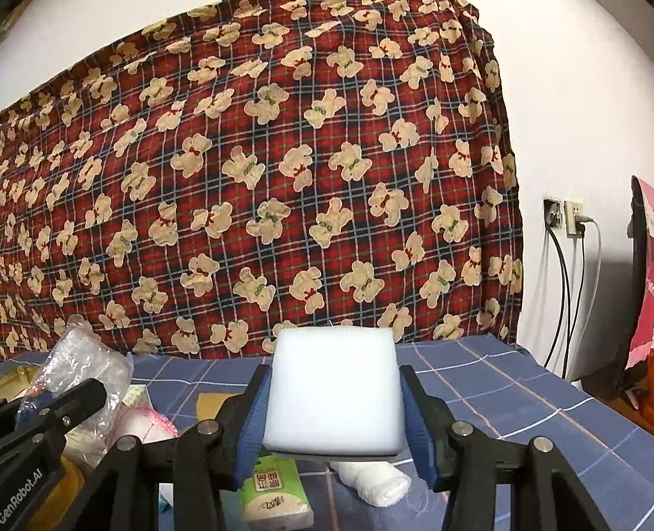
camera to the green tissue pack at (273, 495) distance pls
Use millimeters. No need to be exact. 149 mm
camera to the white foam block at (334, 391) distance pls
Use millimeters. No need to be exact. 101 mm
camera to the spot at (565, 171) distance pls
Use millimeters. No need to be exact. 524 mm
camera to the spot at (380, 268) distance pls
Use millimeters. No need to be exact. 493 mm
